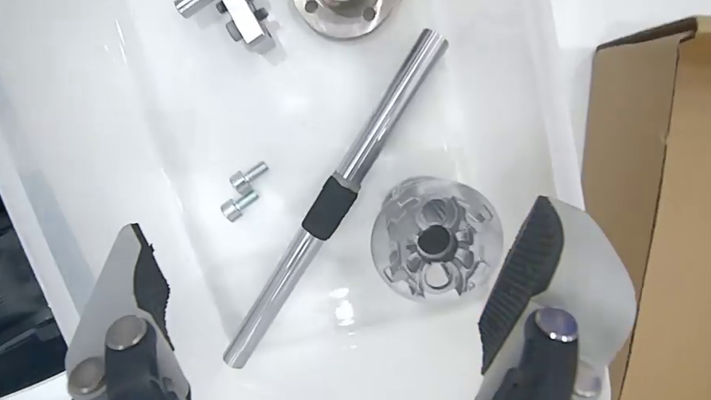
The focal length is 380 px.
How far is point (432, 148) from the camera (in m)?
0.221
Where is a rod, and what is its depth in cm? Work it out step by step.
Position in the image: (380, 115)
Endpoints: (234, 367), (436, 32)
Size in the image = √((436 − 234)² + (367 − 32)²) = 391 px
Real size ≈ 24.4 cm
Depth = focal length × real size / size in the image = 380 × 24.4 / 391 = 23.7 cm
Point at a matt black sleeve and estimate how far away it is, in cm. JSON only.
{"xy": [330, 204], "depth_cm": 21.9}
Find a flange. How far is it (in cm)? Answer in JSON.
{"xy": [317, 2], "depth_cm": 20.1}
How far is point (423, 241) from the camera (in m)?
0.180
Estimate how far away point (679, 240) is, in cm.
21.9
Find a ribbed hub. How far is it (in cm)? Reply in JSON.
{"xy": [401, 233], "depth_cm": 18.4}
